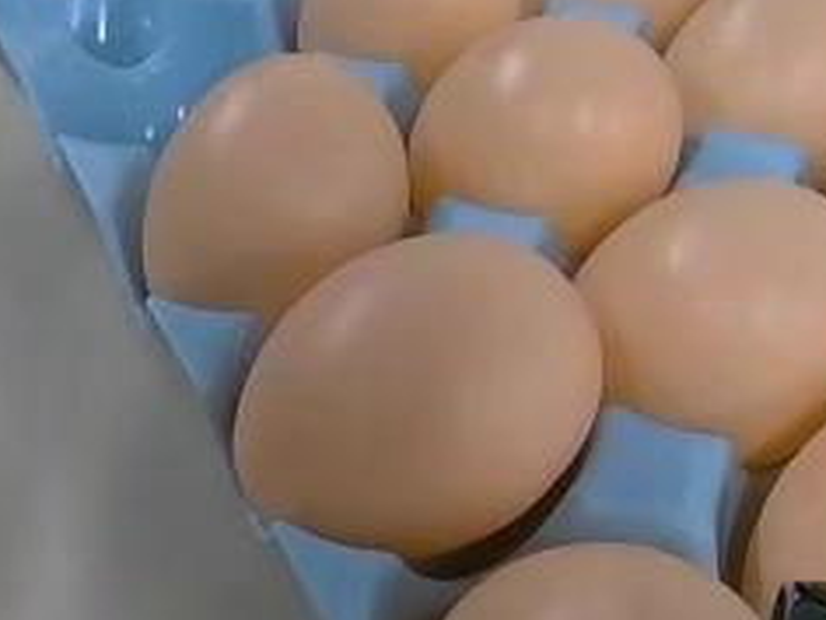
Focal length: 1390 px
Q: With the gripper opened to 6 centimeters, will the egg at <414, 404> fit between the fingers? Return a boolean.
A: True
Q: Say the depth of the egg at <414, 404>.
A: The depth is 17.9 centimeters.
